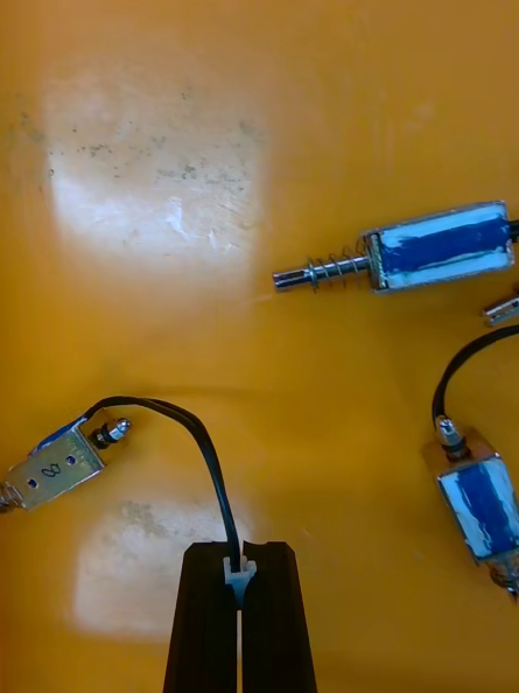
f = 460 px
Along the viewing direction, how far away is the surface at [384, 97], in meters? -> 0.108 meters
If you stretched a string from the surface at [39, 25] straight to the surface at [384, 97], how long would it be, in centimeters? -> 8.8 centimeters
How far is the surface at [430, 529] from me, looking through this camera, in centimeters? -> 13.1 centimeters
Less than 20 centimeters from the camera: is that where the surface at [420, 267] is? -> yes
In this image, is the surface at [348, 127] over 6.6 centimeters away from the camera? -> yes
